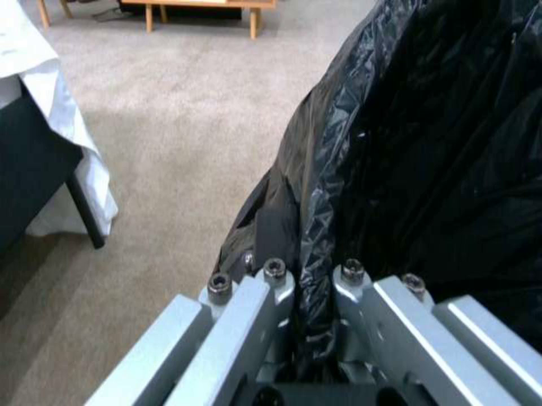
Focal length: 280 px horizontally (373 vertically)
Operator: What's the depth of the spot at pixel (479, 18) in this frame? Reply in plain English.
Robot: The spot at pixel (479, 18) appears at a camera distance of 142 mm.
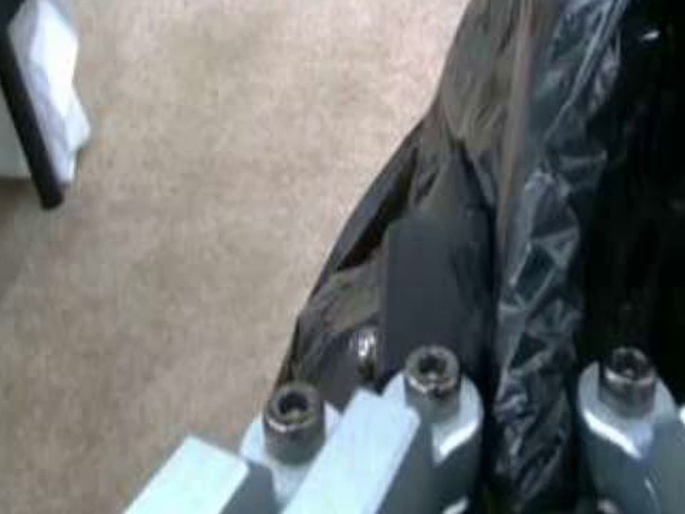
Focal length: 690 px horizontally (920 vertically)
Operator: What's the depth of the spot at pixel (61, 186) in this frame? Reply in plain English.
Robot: The spot at pixel (61, 186) appears at a camera distance of 871 mm.
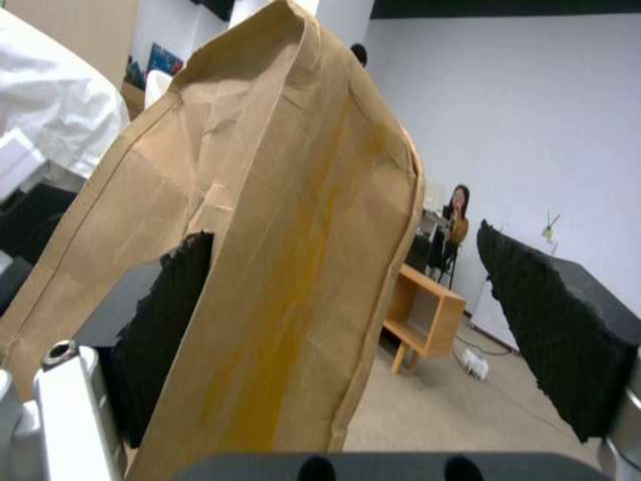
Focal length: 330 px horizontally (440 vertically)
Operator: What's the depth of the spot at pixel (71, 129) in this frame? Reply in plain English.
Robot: The spot at pixel (71, 129) appears at a camera distance of 693 mm.
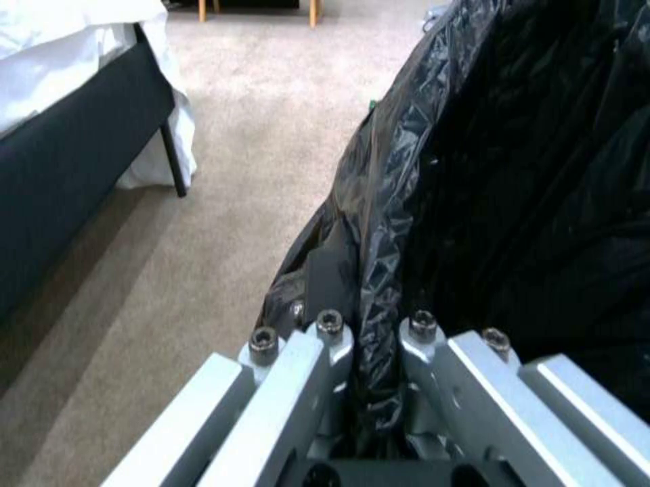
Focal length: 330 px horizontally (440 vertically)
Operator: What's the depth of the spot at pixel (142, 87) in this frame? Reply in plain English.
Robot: The spot at pixel (142, 87) appears at a camera distance of 725 mm.
